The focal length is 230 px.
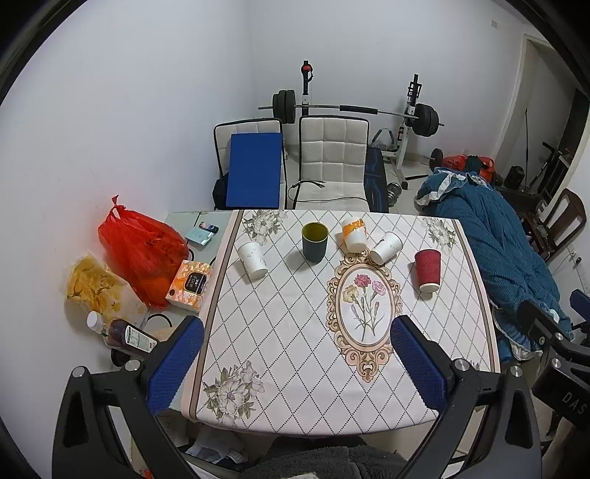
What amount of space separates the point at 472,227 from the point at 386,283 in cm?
116.1

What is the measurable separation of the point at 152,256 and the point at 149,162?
37.7 centimetres

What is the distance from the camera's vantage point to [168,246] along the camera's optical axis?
1.915ft

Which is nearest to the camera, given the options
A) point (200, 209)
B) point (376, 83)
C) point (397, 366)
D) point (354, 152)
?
point (397, 366)

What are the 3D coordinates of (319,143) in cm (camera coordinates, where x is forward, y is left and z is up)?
(119.9, -13.1, 61.5)

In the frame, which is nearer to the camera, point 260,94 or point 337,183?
point 337,183

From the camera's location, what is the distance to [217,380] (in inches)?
18.25

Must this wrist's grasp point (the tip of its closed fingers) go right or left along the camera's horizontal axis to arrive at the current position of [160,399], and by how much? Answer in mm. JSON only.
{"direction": "left", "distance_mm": 56}

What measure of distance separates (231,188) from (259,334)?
874mm

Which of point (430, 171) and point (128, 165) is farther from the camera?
point (430, 171)

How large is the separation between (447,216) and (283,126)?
1.713m

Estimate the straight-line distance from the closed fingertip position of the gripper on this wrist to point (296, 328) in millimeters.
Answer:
446

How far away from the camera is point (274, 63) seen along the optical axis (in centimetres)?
155.4

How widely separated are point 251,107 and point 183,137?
1172 mm

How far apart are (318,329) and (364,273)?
21.4 centimetres

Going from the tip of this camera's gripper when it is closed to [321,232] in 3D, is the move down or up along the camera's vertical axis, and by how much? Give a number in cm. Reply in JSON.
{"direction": "up", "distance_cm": 8.3}

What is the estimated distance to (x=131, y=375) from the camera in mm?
61

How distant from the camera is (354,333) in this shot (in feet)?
1.739

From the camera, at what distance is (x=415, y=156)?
89.48 inches

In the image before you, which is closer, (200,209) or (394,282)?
(394,282)

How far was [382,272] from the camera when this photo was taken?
0.631m

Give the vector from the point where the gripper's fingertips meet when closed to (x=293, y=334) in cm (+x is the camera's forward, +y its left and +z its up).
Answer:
(40.6, 0.8, -17.4)

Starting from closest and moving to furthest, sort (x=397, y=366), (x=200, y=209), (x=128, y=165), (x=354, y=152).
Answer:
(x=397, y=366), (x=128, y=165), (x=200, y=209), (x=354, y=152)

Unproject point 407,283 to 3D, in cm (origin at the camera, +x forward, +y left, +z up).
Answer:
(60.5, -32.6, -9.7)

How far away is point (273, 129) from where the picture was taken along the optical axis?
3.692ft

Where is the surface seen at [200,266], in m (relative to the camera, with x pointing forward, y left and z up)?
(0.602, 0.272, -0.047)

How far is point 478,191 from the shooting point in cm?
134.1
